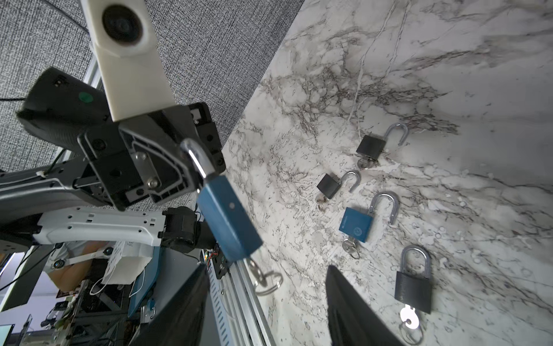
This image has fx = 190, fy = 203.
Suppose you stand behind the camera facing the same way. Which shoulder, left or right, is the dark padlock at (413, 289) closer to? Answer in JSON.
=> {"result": "right"}
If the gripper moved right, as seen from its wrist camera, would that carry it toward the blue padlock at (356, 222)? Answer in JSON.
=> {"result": "yes"}
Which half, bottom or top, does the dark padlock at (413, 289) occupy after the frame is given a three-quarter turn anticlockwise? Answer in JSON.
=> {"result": "bottom"}
